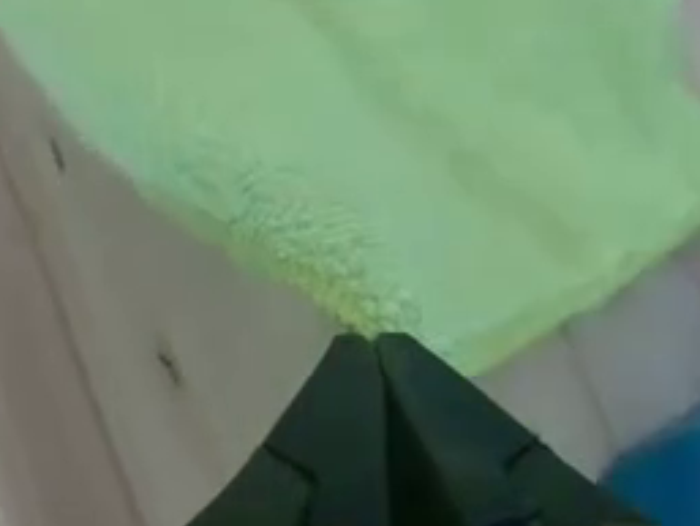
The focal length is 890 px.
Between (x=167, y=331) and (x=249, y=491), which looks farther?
(x=167, y=331)

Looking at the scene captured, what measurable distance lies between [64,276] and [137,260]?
2.3 centimetres

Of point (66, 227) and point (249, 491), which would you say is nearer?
point (249, 491)

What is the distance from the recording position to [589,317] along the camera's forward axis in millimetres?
312

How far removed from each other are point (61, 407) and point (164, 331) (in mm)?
38

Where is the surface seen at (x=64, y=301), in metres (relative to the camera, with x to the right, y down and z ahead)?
(-0.087, 0.011, 0.263)

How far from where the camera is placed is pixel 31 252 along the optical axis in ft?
0.866

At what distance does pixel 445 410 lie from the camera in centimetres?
8.5

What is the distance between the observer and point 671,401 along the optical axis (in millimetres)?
310

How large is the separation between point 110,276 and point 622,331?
17.3cm

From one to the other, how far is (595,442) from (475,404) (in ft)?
0.740

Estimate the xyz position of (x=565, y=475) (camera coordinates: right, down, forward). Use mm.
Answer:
(17, 17, 72)

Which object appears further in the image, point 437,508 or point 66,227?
point 66,227

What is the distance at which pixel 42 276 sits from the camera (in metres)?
0.263

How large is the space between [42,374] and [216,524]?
208 mm

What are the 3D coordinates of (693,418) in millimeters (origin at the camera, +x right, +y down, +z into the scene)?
(112, 51, 306)

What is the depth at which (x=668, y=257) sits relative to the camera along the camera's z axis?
328mm

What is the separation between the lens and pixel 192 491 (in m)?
0.257

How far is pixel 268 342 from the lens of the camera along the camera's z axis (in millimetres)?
277

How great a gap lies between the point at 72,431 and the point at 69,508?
0.069ft

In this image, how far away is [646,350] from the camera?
31.3 cm
